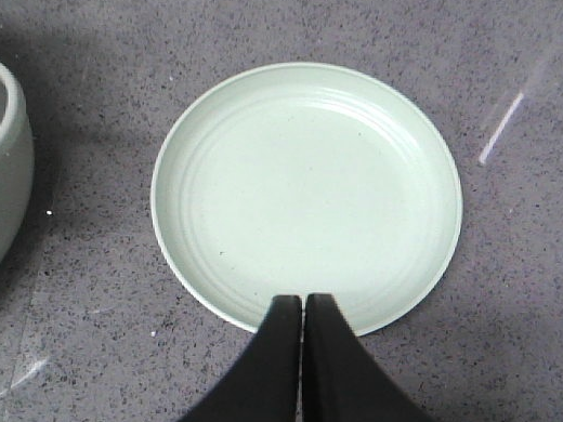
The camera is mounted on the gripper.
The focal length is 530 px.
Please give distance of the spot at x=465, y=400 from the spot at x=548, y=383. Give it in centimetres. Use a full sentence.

The distance of the spot at x=465, y=400 from the spot at x=548, y=383 is about 5.3 cm.

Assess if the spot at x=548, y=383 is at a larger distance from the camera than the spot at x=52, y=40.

No

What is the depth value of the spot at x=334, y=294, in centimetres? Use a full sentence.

Looking through the camera, the spot at x=334, y=294 is about 33.2 cm away.

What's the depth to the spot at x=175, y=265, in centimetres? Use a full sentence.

From the lens, the spot at x=175, y=265 is about 31.9 cm away.

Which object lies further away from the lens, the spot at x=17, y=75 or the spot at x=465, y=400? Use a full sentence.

Of the spot at x=17, y=75 and the spot at x=465, y=400, the more distant from the viewpoint is the spot at x=17, y=75.

